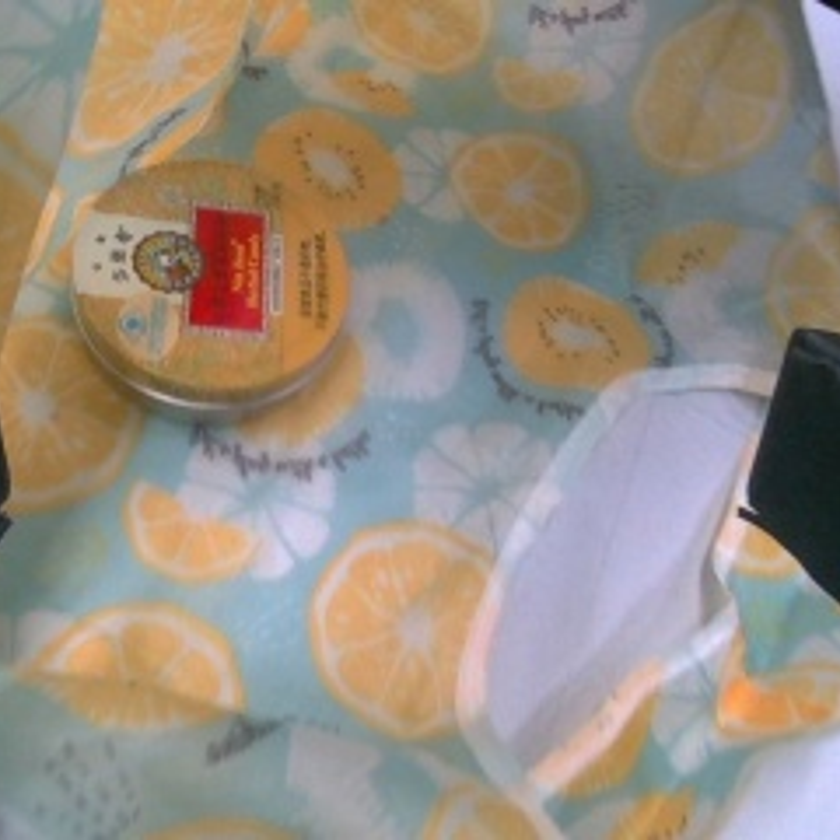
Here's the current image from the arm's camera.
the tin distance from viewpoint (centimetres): 19.1
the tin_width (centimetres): 6.9
